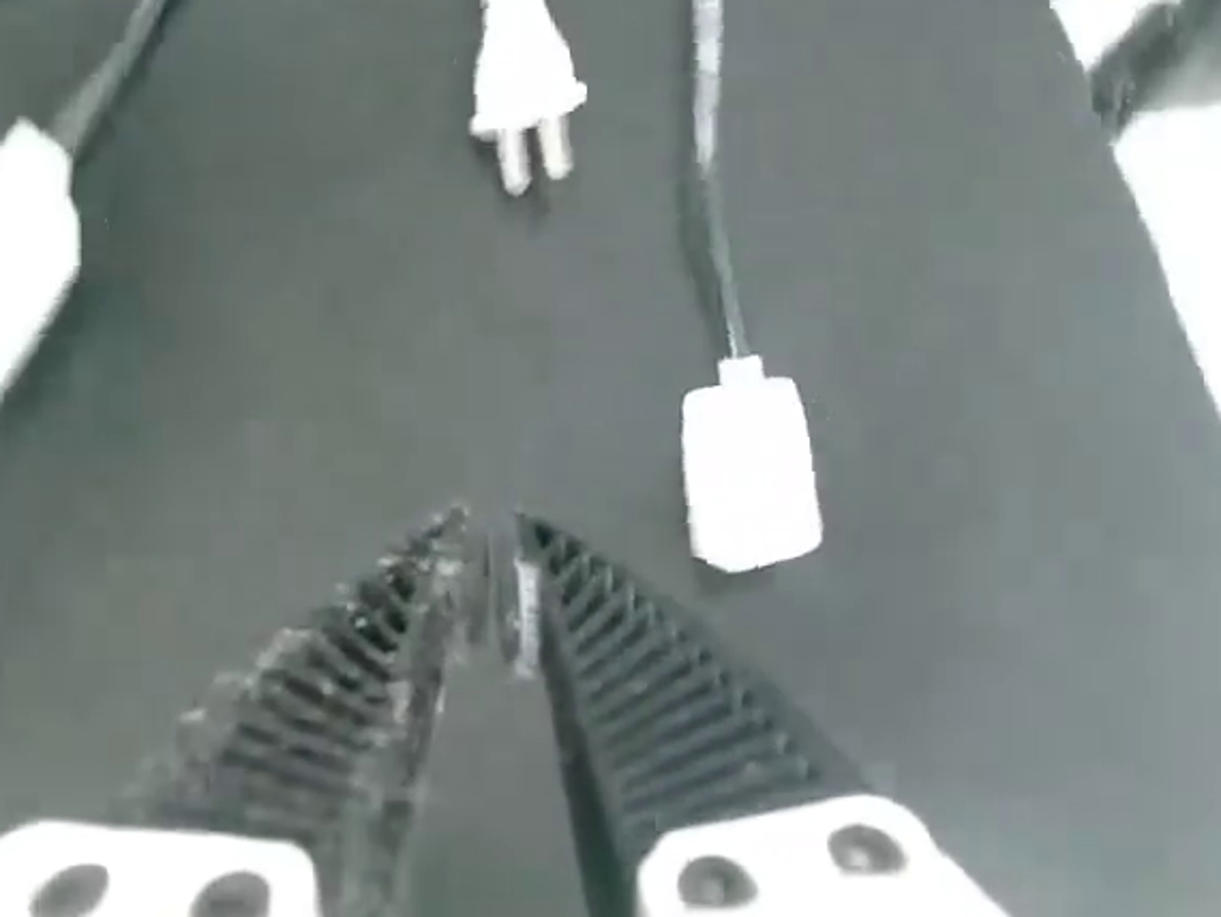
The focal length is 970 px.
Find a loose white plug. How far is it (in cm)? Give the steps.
Position in the image: (525, 52)
Edges: (475, 63), (573, 69)
Size in pixels = √((573 - 475)² + (69 - 63)²) = 98 px
True size ≈ 2.4 cm
Depth = focal length · true size / size in pixels = 970 · 2.4 / 98 = 23.8 cm
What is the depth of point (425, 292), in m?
0.241
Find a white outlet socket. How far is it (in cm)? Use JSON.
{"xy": [752, 468], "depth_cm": 27.2}
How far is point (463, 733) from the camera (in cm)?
26.3
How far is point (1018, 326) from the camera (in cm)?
32.0
